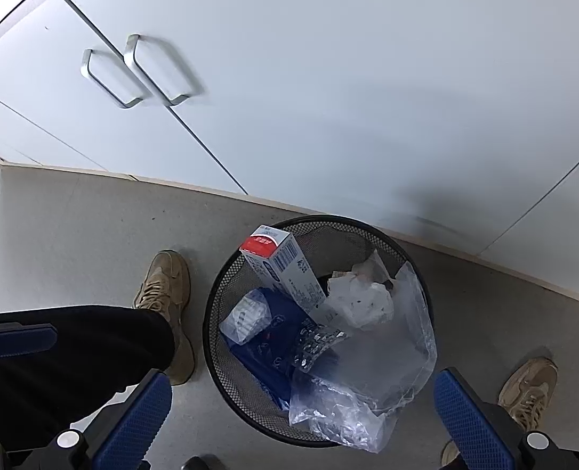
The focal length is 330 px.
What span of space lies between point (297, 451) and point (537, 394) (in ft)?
1.553

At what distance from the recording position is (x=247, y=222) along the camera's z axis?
76.0cm

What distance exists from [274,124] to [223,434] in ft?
2.010

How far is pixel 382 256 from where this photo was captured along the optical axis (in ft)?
1.285

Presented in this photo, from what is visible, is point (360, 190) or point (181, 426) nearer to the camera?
point (360, 190)

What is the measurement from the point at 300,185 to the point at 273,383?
1.018 ft

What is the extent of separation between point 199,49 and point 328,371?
0.335 meters

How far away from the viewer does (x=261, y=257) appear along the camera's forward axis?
330mm

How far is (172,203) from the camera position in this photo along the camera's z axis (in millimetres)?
825

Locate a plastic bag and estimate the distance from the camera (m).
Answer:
(377, 366), 0.301 m

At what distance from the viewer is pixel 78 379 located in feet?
1.033

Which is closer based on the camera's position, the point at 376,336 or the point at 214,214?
the point at 376,336

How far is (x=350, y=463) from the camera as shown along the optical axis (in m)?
0.535

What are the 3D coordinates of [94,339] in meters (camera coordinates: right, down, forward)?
(-0.255, 0.127, 0.360)

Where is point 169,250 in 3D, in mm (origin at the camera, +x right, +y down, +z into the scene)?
(-277, 32, 733)

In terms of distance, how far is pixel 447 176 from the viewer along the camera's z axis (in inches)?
13.76

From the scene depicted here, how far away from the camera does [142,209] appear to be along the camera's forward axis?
0.845m

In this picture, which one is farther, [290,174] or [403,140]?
[290,174]

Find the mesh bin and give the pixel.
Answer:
[227,382]
